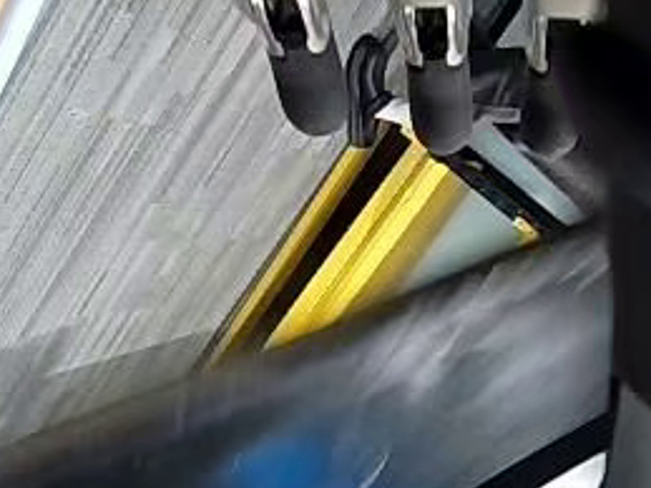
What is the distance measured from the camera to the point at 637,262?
0.208ft

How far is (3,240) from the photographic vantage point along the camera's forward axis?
130.1 cm

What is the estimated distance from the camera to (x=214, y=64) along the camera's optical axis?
1.389 metres

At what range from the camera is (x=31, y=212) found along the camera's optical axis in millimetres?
1301

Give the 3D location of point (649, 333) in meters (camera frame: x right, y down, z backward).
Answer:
(0.029, 0.008, -0.065)

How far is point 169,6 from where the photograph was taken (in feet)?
4.022

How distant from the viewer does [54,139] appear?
123.4cm

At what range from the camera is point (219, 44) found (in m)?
1.370

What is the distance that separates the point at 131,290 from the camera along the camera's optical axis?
1.670m

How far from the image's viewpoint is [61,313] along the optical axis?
1541mm
